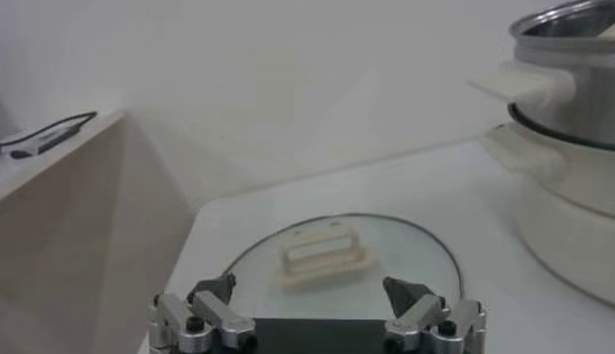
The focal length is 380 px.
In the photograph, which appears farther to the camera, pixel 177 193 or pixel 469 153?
pixel 177 193

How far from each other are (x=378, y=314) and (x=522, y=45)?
0.875 ft

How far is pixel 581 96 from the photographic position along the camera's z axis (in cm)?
26.9

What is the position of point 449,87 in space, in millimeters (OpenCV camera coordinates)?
(230, -144, 633)

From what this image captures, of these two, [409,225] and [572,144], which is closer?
[572,144]

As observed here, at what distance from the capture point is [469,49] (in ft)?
1.997

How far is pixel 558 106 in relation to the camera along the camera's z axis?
0.288 m

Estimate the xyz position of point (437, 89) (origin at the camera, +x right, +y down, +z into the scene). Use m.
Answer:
(0.211, -0.142, 0.633)

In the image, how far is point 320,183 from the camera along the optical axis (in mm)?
655

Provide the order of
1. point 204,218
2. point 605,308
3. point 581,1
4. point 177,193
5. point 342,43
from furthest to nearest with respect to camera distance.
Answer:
point 177,193 > point 204,218 > point 342,43 > point 581,1 > point 605,308

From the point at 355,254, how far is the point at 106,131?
1.598ft

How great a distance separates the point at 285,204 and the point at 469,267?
30.2cm

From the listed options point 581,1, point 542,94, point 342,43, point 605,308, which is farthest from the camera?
point 342,43

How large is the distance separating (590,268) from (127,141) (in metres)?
0.653

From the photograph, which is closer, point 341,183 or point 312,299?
point 312,299

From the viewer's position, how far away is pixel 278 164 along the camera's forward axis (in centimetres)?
68.1

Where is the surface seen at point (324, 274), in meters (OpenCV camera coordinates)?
(0.018, 0.101, 0.396)

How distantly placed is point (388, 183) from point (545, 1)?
1.165 feet

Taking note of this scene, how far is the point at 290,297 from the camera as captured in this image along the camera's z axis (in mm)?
416

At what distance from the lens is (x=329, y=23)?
586mm

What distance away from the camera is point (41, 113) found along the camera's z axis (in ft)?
2.047

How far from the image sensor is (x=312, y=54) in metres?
0.603

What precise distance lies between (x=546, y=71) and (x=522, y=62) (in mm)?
39
